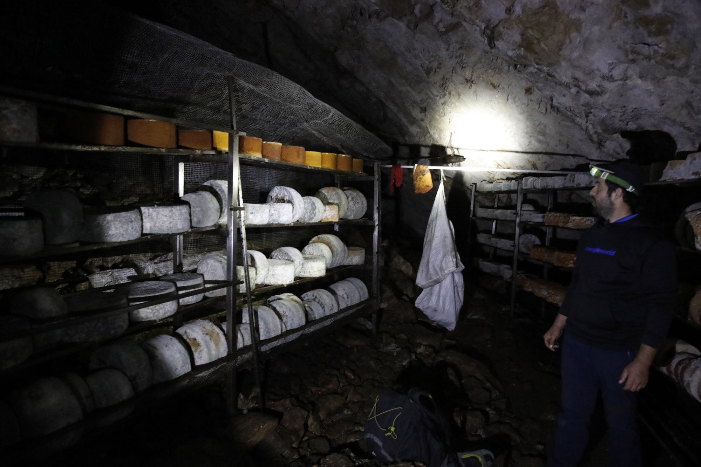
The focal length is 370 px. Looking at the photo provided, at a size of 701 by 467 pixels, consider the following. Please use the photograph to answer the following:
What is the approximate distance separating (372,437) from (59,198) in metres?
2.55

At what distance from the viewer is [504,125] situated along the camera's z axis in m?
4.16

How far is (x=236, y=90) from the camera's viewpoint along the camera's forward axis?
305 cm

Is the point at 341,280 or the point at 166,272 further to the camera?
the point at 341,280

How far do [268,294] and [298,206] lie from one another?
4.08 ft

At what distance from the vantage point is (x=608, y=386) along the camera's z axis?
2121mm

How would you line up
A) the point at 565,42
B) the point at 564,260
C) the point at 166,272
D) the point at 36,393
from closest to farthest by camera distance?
the point at 36,393, the point at 565,42, the point at 166,272, the point at 564,260

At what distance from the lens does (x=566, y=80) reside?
3074 mm

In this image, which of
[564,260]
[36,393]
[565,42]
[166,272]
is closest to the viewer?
[36,393]

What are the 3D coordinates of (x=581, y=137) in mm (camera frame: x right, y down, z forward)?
(2336, -974, 3701)

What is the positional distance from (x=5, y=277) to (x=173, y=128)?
1.55 m

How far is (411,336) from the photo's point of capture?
4.57 m

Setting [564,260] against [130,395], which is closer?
[130,395]

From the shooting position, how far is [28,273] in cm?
266

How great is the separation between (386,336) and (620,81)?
345 cm

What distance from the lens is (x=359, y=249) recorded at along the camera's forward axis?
4.74 metres

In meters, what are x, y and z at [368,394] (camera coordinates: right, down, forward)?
(0.17, 1.53, 3.49)

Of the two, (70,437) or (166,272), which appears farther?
(166,272)

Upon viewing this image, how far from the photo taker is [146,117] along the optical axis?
94.8 inches

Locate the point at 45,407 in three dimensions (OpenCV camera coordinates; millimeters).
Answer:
(-1742, 995, 2092)

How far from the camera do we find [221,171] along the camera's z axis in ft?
12.4

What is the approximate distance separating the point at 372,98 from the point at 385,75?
938mm

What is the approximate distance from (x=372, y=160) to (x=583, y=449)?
3.69m
